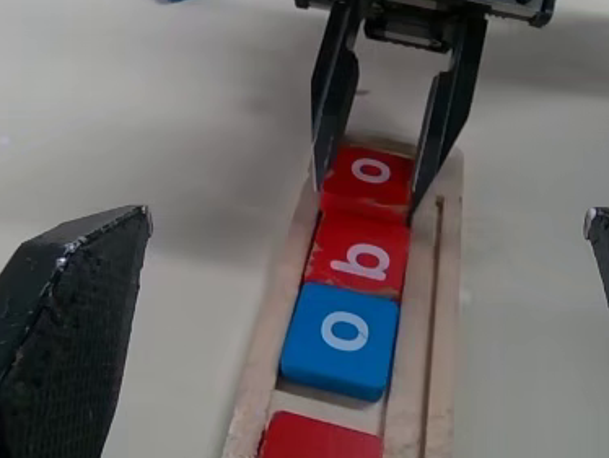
<question>how far away is the point at column 13, row 357 from the camera in this shot</question>
<answer>Roughly 0.062 meters.</answer>
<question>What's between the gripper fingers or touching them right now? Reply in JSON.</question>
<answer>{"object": "red tile with a white letter o", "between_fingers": true, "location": "far end of the wooden tray"}</answer>
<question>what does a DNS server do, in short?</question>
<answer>Translates domain names into IP addresses.</answer>
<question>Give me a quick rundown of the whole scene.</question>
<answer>A narrow wooden tray sits on a pale surface with a row of red and blue tiles in it, some with white letters. A black two-finger gripper is reaching down at the far end of the row. More dark gripper parts show at the left and right edges of the view.</answer>
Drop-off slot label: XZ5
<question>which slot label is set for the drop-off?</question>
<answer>The drop-off slot label is XZ5.</answer>
<question>Say the depth of the wooden tray located at column 433, row 444.</question>
<answer>Roughly 0.181 meters.</answer>
